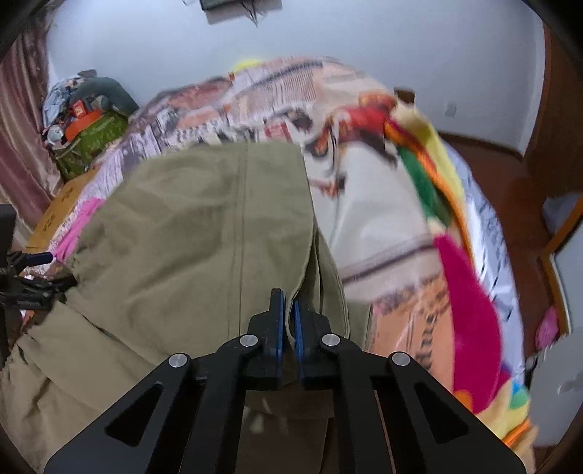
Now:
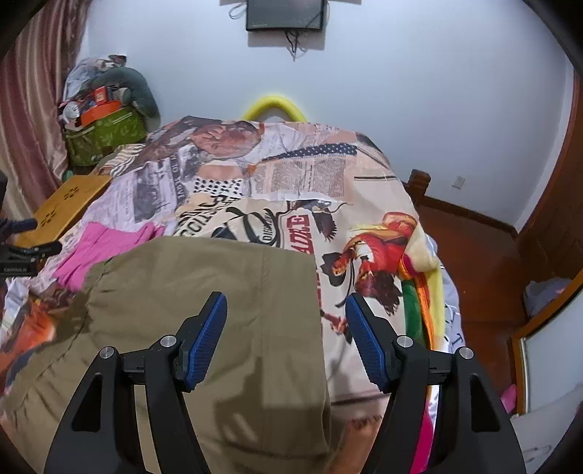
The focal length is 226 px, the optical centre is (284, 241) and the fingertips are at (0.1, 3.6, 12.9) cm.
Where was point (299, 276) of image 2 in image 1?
[278, 153]
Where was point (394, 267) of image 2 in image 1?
[378, 128]
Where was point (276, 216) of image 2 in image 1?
[254, 131]
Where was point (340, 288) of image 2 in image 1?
[326, 161]
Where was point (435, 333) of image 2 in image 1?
[452, 191]
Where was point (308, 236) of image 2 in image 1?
[287, 135]
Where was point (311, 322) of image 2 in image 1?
[296, 190]
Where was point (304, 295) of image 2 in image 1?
[284, 165]
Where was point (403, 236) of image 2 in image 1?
[381, 104]
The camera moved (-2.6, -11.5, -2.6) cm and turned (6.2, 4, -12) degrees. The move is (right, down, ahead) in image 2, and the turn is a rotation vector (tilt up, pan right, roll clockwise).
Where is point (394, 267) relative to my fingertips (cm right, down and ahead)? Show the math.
Match in image 1: (378, 128)
Lens distortion: too large to triangulate
Estimated depth ≈ 26.6 cm
Right of the camera ≈ 14.1 cm
Down from the camera ≈ 3.4 cm
Offset = (right, down, depth) − fingertips = (14.1, 3.4, 26.6) − (0.1, 3.6, 12.9) = (14.0, -0.2, 13.7) cm
Between the fingers? no
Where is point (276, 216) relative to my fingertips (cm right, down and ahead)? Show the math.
Match in image 1: (254, 131)
Lens distortion: too large to triangulate
Estimated depth ≈ 38.5 cm
Right of the camera = (x − centre x) × depth ÷ focal length = (276 − 284) × 38.5 ÷ 226 = -1.4 cm
Down from the camera = (y − centre y) × depth ÷ focal length = (216 − 241) × 38.5 ÷ 226 = -4.3 cm
Offset = (right, down, depth) − fingertips = (-1.4, -4.3, 38.5) − (0.1, 3.6, 12.9) = (-1.5, -7.9, 25.6) cm
Between the fingers? no
